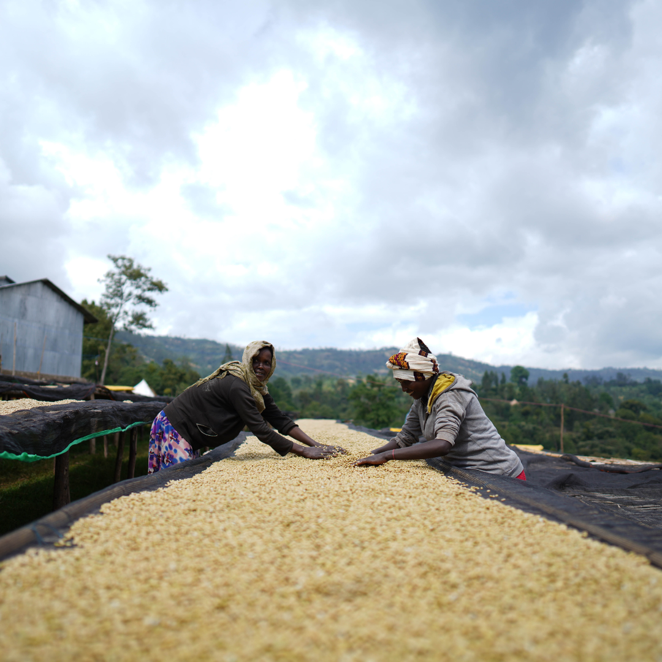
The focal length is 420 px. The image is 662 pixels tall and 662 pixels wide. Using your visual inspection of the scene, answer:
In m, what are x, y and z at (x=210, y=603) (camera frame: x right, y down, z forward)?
(-0.30, 0.69, 1.07)

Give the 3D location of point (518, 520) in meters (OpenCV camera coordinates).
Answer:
(0.74, 0.75, 1.67)

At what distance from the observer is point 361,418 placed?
94.9 ft

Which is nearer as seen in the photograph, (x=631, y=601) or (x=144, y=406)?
(x=631, y=601)

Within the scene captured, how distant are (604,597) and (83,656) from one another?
125 cm

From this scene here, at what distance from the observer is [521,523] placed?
5.40 ft

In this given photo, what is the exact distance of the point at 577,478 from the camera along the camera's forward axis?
11.9 ft

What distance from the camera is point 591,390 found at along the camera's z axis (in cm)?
7031

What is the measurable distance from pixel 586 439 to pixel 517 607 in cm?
3156

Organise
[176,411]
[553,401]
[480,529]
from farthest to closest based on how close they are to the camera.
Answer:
[553,401]
[176,411]
[480,529]

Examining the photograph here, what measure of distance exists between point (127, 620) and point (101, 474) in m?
5.49

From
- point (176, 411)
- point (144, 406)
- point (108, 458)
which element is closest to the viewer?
point (176, 411)

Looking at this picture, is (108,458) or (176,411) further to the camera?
(108,458)

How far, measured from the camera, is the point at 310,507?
1857mm

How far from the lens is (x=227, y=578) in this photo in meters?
1.20

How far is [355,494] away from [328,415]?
33.9 metres

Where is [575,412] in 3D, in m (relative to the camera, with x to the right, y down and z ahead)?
(21.51, 7.13, 37.31)

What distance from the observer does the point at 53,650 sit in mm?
888

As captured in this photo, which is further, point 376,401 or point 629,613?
point 376,401

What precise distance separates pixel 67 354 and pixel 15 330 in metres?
2.56

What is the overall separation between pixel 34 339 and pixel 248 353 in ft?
47.1

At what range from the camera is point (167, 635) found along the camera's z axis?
95cm

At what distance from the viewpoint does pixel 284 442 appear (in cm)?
305
